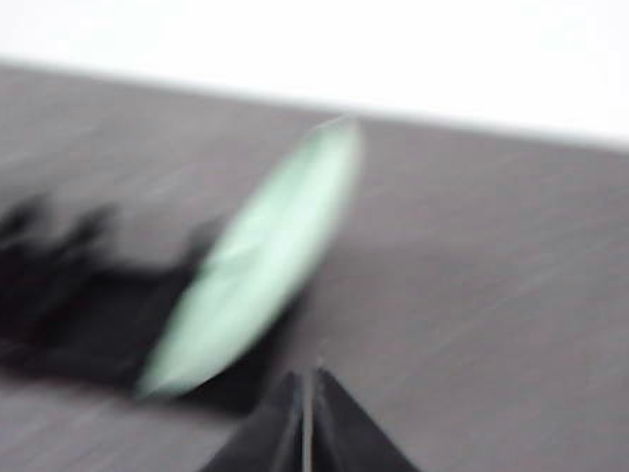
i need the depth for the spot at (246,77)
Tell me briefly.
Maybe 32.0 in.

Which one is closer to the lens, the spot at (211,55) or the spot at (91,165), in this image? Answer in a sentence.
It looks like the spot at (91,165) is nearer.

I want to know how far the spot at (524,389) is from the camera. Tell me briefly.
Somewhere near 17.9 in.

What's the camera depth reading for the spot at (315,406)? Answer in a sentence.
Its depth is about 4.4 in.

